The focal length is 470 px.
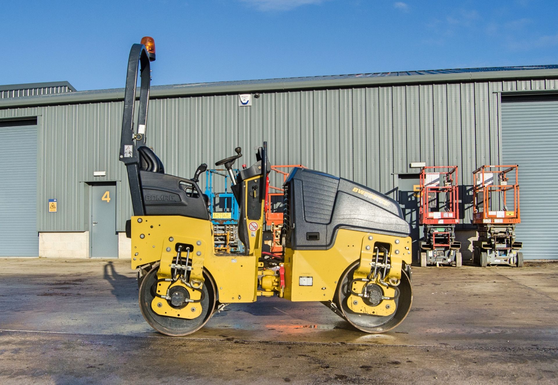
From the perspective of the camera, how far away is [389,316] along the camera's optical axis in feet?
16.4

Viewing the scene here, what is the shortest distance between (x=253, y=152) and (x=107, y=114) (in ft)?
17.4

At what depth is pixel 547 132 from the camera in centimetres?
1445

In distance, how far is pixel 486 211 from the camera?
40.3ft

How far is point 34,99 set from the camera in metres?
16.4

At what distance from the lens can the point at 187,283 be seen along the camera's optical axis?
4.74 meters

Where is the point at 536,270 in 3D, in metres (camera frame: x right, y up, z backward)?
(6.30, -1.92, -11.41)

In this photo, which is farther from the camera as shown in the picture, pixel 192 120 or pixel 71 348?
pixel 192 120

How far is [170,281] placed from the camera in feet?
15.5

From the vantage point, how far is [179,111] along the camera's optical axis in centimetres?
1557

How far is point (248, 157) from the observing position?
15.1 meters

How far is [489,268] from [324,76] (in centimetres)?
875

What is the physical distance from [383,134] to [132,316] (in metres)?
10.4

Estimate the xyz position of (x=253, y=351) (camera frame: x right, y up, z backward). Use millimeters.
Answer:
(-242, -1493, -4395)

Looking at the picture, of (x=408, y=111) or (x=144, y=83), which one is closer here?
(x=144, y=83)

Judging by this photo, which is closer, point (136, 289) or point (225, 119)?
point (136, 289)

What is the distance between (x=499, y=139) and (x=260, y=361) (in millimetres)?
12513

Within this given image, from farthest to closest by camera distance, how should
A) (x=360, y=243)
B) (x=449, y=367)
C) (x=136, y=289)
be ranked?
1. (x=136, y=289)
2. (x=360, y=243)
3. (x=449, y=367)

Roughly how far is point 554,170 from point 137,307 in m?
13.3

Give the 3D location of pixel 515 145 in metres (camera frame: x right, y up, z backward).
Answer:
(7.36, 1.46, -14.52)

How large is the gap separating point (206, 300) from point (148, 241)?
87 cm

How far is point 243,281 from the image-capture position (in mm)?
4785

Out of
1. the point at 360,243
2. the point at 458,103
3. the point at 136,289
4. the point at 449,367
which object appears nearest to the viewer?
the point at 449,367
